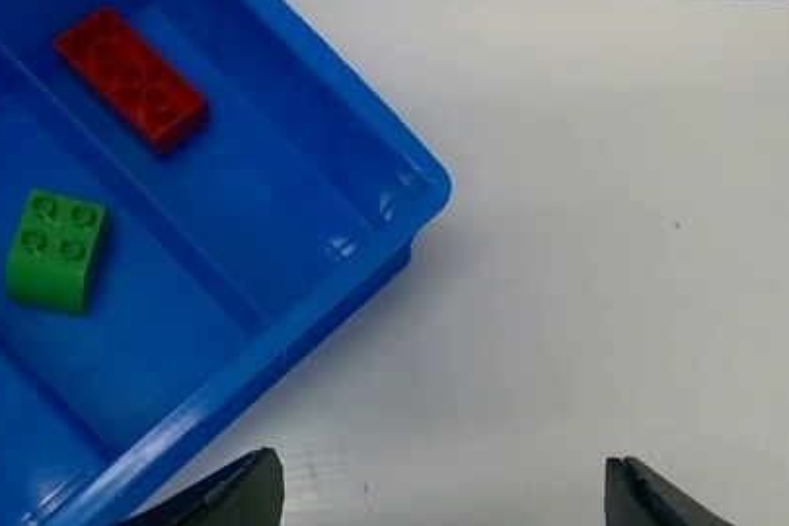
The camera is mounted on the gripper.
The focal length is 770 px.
Does the red brick seen at (133, 76) measure under 7 centimeters across?
1: Yes
2: No
1
To place the red brick seen at (133, 76) at the green brick seen at (57, 250), would a person move it down or up in the picture?
1: up
2: down
2
